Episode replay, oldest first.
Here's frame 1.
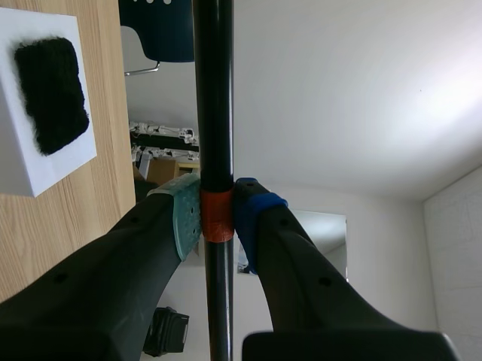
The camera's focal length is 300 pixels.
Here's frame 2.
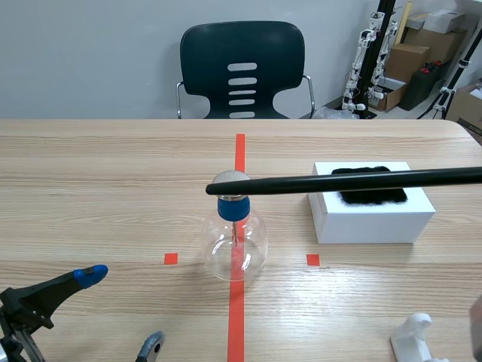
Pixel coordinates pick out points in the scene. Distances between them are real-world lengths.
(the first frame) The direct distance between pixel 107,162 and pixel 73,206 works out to 0.4 ft.
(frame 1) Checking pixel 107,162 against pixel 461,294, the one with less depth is pixel 107,162.
